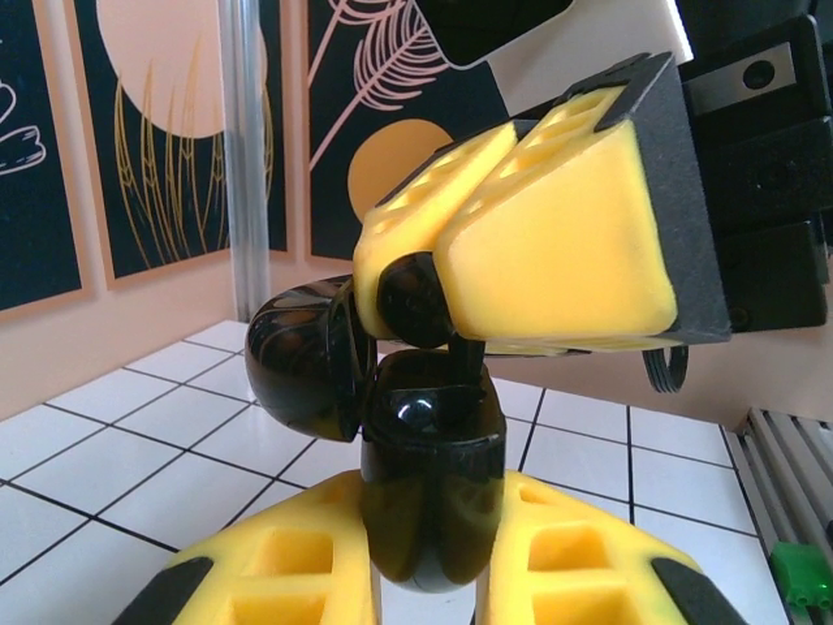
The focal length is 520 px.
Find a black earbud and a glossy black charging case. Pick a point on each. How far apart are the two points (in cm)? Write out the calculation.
Black earbud: pixel (413, 300), depth: about 8.0 cm
Glossy black charging case: pixel (430, 483), depth: about 6.4 cm
Gap in the image plane: about 2.3 cm
Depth gap = 8.0 - 6.4 = 1.6 cm
Straight-line distance = sqrt(gap in the image plane^2 + depth gap^2) = sqrt(2.3^2 + 1.6^2) = 2.8 cm
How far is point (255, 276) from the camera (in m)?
0.83
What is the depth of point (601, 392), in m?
0.70
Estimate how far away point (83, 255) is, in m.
0.57
